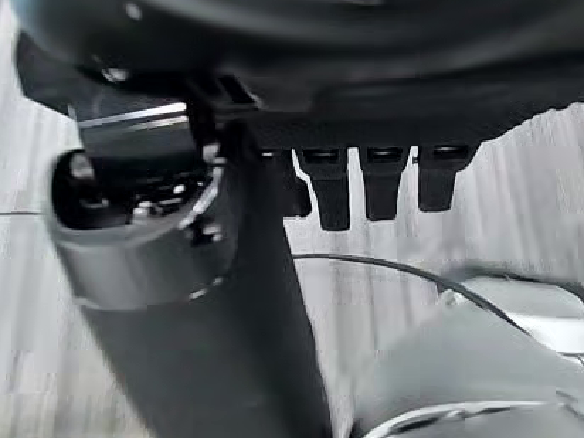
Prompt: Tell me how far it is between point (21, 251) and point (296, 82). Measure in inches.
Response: ~39.8 in

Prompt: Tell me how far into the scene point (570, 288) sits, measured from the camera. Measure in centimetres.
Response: ~54.1 cm

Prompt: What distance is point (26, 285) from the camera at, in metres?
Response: ~0.870 m

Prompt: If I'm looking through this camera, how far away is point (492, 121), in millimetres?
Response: ~70 mm

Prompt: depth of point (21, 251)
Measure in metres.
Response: ~0.908 m

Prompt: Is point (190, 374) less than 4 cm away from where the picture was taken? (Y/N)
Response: N

